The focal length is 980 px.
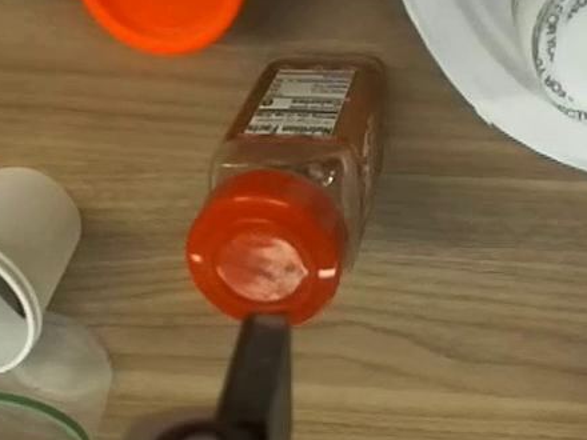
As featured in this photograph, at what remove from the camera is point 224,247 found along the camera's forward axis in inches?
10.35

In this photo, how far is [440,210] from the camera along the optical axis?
14.56 inches

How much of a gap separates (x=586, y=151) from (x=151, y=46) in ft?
0.483

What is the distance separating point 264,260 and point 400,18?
4.59 inches

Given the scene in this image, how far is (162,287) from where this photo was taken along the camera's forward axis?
0.416 m

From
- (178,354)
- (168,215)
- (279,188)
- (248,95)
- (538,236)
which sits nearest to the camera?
(279,188)

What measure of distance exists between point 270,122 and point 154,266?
13.3 cm

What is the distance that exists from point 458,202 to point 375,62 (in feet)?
0.208

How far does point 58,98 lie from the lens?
1.239ft

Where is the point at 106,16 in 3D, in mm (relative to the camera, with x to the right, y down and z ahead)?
(-55, -61, 296)

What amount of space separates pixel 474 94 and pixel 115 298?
0.185m

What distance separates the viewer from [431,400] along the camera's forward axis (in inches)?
16.51

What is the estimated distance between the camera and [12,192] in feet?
1.250

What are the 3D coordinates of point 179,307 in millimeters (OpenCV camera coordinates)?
(-48, 37, 420)

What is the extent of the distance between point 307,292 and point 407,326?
5.72 inches

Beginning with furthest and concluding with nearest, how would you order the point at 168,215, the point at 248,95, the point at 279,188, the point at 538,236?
1. the point at 168,215
2. the point at 538,236
3. the point at 248,95
4. the point at 279,188

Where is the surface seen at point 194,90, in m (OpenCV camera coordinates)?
(-0.036, -0.048, 0.365)

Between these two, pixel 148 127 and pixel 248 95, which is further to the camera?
pixel 148 127

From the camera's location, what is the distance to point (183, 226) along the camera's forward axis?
397 mm

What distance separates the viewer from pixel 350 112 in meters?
0.304

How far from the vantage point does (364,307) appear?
401 millimetres

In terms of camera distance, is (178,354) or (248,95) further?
(178,354)
